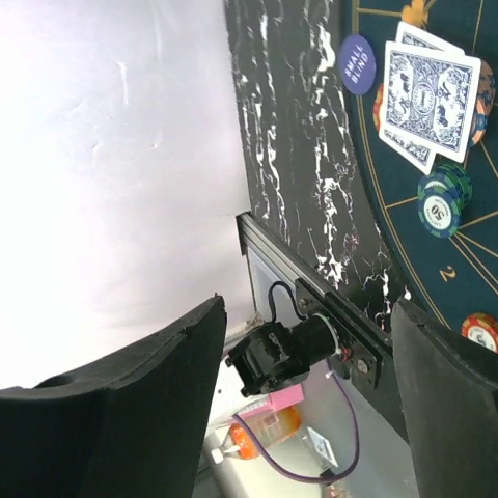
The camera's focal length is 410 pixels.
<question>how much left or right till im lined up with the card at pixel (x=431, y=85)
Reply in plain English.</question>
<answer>Around 0.081 m to the right.</answer>
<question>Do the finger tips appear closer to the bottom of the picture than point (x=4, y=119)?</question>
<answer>Yes.</answer>
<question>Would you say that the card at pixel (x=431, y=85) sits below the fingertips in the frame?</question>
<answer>No.</answer>
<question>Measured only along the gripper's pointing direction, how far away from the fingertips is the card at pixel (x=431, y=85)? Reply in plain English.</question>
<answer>Close to 0.177 m.</answer>
